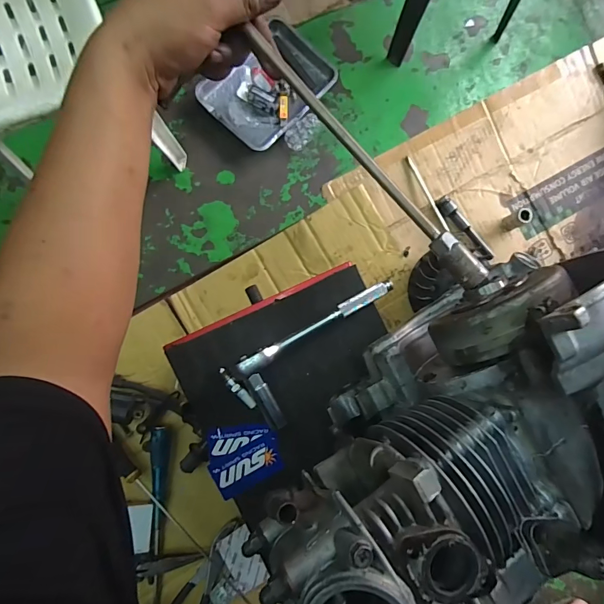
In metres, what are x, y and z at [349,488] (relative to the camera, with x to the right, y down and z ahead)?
(0.033, 0.131, 0.264)

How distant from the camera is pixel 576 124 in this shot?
0.64 meters

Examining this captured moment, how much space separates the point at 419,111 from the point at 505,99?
0.78m

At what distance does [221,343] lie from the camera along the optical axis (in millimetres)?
422

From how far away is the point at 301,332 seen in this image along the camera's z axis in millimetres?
409

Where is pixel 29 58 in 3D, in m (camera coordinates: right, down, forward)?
(-0.633, -0.560, 0.968)

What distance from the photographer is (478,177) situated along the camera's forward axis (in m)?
0.62

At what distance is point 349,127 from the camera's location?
1354 mm

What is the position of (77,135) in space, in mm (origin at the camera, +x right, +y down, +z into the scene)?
(-153, -113, 281)

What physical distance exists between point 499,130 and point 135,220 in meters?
0.58

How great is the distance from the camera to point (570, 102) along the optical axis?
25.07 inches

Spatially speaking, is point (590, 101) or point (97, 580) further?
point (590, 101)

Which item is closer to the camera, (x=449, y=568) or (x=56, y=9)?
(x=449, y=568)

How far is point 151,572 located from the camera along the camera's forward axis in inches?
20.82

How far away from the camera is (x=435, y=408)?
26.9 cm

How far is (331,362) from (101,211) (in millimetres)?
263

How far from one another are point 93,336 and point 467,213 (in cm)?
55.7

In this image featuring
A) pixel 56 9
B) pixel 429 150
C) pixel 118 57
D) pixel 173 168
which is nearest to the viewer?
pixel 118 57

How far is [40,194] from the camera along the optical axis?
0.868ft

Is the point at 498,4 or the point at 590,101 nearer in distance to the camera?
the point at 590,101

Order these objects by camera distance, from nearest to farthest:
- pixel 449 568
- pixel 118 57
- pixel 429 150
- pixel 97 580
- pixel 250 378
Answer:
pixel 449 568, pixel 97 580, pixel 118 57, pixel 250 378, pixel 429 150

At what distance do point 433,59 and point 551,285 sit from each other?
1445 millimetres

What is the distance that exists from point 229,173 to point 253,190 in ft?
0.30
